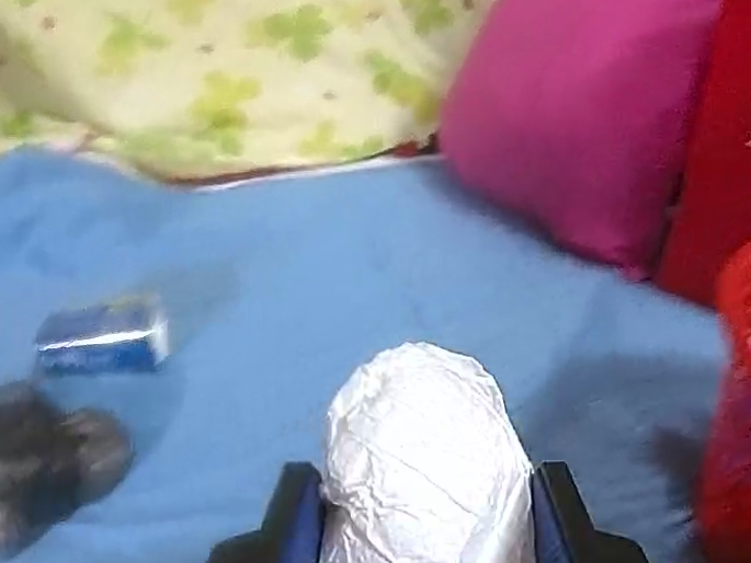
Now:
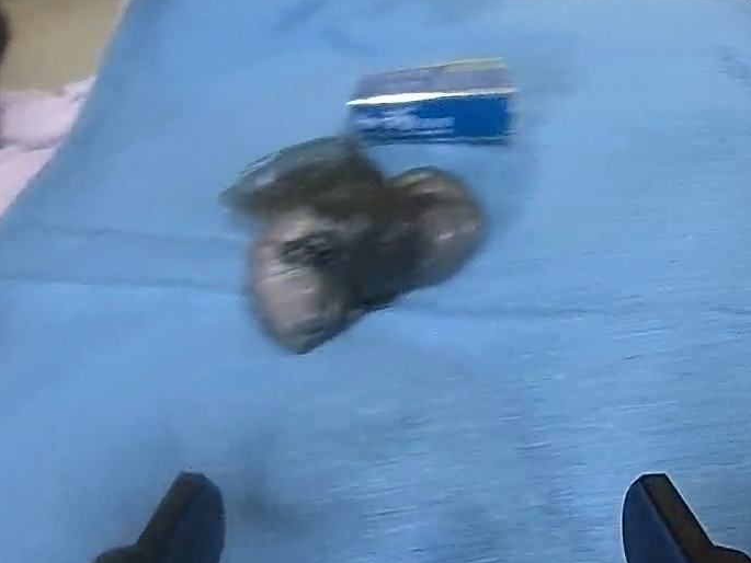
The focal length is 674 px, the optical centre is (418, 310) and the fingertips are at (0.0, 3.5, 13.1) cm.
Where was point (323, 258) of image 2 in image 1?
[6, 495]
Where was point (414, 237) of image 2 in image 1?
[73, 469]
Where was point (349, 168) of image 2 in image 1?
[31, 408]
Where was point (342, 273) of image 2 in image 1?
[20, 505]
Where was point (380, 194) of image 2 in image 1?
[49, 435]
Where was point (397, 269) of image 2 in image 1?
[63, 496]
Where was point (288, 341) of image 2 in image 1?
out of view
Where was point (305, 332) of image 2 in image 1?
[2, 546]
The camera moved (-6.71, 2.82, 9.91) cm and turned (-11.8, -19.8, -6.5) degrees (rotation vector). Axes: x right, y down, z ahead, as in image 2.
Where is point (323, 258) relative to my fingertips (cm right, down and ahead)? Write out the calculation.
Match in image 1: (6, 495)
Lens distortion: too large to triangulate
Estimated depth: about 25.5 cm
Right of the camera = (x - centre x) * depth / focal length = (323 - 418) * 25.5 / 674 = -3.6 cm
Down from the camera = (y - centre y) * depth / focal length = (258 - 310) * 25.5 / 674 = -2.0 cm
From the fingertips = (right, down, depth) - fingertips = (-3.6, -2.0, 25.5) - (0.0, 3.5, 13.1) = (-3.6, -5.5, 12.4) cm
Between the fingers? no
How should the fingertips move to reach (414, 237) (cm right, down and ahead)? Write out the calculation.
Match in image 1: (73, 469)
Lens distortion: too large to triangulate
Estimated depth: about 28.4 cm
Right of the camera = (x - centre x) * depth / focal length = (414 - 418) * 28.4 / 674 = -0.2 cm
Down from the camera = (y - centre y) * depth / focal length = (237 - 310) * 28.4 / 674 = -3.1 cm
From the fingertips = (right, down, depth) - fingertips = (-0.2, -3.1, 28.4) - (0.0, 3.5, 13.1) = (-0.2, -6.6, 15.3) cm
Between the fingers? no
